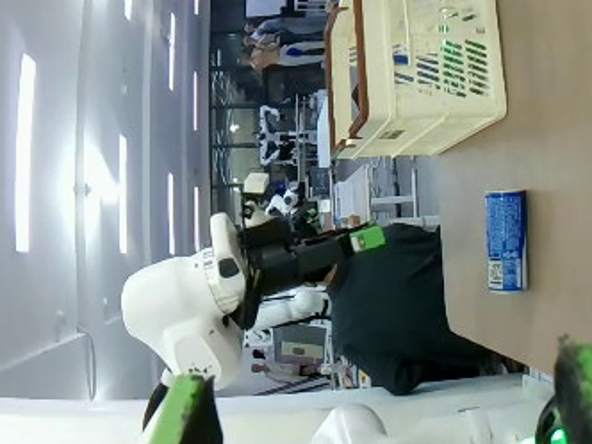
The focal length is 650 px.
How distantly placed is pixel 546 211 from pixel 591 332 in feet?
0.548

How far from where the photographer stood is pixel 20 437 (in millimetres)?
1843

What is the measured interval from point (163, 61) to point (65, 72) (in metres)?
1.426

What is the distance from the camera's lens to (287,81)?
522.2cm

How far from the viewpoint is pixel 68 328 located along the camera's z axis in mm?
3618

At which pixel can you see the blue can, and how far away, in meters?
(505, 241), 0.784 meters

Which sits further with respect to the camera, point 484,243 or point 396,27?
point 484,243

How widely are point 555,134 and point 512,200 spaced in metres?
0.110

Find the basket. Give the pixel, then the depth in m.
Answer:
(423, 50), 0.828 m

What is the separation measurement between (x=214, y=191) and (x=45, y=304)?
82.70 inches

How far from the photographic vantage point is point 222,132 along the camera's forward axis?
17.102 ft

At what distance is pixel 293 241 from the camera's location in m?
0.778

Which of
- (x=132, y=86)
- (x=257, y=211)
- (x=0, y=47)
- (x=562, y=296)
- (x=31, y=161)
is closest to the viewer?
(x=562, y=296)

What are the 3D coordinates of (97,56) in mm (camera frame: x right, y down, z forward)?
(-1351, -1080, 4076)

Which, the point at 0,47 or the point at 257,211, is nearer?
the point at 257,211

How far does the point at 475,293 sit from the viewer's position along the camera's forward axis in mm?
1033

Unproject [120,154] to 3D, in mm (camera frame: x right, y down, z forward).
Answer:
(-1271, -472, 4505)

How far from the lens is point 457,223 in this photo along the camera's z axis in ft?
3.683

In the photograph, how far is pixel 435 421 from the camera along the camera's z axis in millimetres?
978
